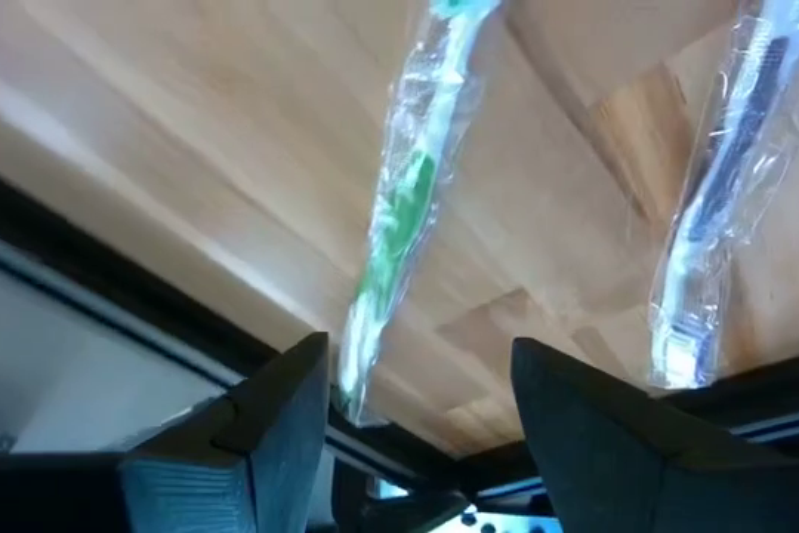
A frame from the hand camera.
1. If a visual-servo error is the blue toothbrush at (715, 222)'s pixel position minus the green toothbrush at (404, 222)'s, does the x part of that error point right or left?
right
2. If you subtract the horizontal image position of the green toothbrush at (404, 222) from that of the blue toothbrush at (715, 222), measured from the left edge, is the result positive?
yes
